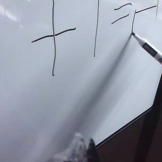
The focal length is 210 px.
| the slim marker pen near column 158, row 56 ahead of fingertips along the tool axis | 0.271 meters |
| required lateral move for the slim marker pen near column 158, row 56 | Right |
